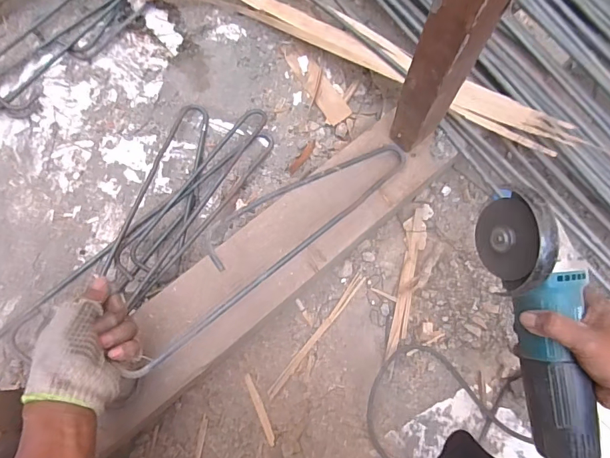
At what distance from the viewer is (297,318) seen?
600mm

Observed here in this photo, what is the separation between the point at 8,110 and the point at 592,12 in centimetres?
94.5

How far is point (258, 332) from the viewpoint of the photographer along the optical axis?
1.937 ft

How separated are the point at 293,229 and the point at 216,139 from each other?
0.732ft

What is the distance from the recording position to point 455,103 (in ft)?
2.011

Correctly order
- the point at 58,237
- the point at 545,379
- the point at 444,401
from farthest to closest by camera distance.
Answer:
the point at 58,237, the point at 444,401, the point at 545,379

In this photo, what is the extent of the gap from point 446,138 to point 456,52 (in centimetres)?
21.6

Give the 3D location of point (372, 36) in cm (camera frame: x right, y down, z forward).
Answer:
(10.6, -30.1, 65.2)

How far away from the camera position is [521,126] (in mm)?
576

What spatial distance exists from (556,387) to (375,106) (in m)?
0.478

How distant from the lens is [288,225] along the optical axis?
58.1 cm

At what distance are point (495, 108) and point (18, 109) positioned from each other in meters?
0.742

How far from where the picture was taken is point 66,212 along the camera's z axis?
2.116 feet

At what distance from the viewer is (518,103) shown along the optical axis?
1.877ft

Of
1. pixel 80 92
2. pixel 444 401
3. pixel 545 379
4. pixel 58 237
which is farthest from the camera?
pixel 80 92

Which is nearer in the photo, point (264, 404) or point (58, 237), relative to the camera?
point (264, 404)

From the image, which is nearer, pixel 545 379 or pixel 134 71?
pixel 545 379

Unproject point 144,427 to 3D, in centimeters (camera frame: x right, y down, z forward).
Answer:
(-21.5, 26.5, 55.8)

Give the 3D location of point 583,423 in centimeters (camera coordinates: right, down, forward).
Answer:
(26.3, 18.4, 39.4)

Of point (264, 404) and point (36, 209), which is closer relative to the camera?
point (264, 404)

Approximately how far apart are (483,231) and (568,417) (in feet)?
0.633

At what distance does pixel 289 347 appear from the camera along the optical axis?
591 millimetres

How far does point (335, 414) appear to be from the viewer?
567 millimetres
